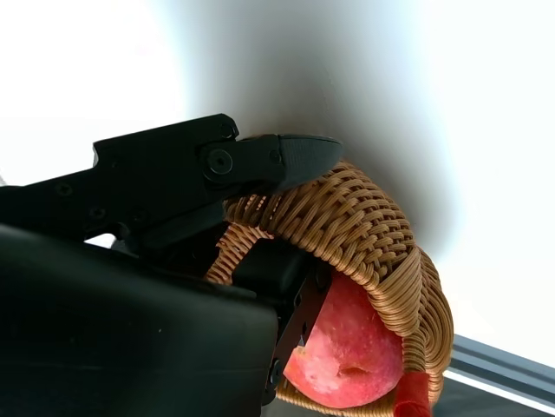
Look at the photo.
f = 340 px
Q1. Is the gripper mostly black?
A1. Yes, the gripper is mostly black.

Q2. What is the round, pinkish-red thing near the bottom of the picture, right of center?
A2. An apple

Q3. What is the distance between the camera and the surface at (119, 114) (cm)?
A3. About 22.3 cm.

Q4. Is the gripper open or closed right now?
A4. Open, at least partly

